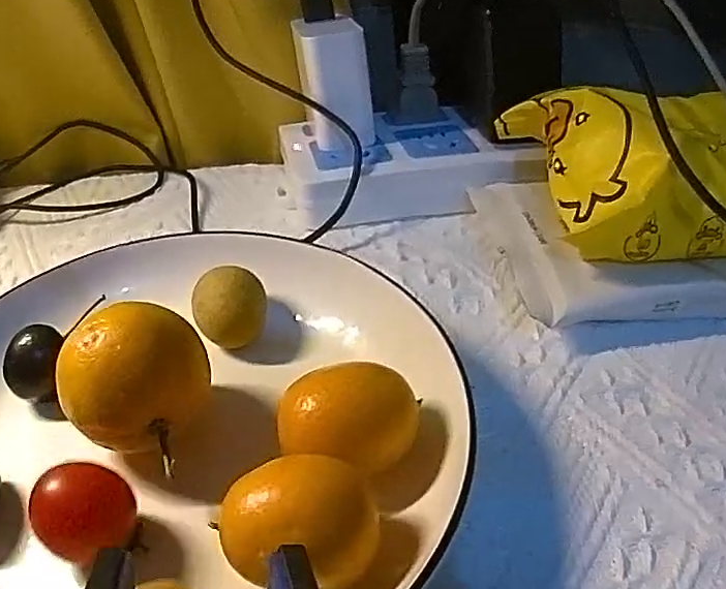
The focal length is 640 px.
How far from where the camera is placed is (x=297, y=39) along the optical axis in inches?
11.06

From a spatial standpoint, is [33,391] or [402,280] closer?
[33,391]

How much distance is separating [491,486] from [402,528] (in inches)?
1.56

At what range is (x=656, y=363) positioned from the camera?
0.213 metres

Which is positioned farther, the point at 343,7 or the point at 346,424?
the point at 343,7

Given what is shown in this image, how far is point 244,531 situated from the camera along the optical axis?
13.1cm

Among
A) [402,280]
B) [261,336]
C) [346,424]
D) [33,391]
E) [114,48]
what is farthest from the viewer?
[114,48]

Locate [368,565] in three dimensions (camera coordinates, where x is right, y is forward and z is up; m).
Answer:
(0.003, 0.136, -0.060)

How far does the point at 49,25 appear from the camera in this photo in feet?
0.939

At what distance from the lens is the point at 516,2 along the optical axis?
254 mm

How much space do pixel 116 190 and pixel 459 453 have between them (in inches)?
10.19

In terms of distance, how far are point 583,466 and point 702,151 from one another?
0.402 ft

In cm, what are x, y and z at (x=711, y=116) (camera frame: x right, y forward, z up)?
(15.0, 23.5, 7.9)

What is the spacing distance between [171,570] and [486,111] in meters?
0.233

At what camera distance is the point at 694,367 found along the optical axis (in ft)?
0.690

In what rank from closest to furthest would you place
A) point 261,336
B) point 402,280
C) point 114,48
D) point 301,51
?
point 261,336
point 402,280
point 301,51
point 114,48

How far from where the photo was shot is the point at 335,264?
21.4 cm

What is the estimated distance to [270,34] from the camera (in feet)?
0.965

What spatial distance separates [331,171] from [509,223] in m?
0.079

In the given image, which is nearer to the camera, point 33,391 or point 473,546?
point 473,546

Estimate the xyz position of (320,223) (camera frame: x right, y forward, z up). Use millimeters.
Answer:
(-18, 280, 31)

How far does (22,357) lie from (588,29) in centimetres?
28.3

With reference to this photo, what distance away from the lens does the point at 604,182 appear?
21.9cm
